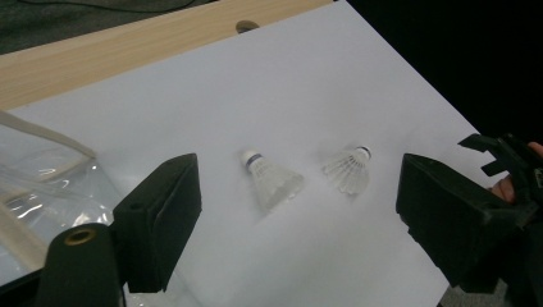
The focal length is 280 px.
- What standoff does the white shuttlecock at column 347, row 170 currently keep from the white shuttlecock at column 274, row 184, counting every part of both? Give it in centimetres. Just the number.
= 5.6
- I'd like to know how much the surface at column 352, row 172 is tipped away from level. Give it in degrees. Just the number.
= 2
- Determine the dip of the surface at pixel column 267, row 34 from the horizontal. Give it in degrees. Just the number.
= 0
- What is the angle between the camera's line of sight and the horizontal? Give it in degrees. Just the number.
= 59
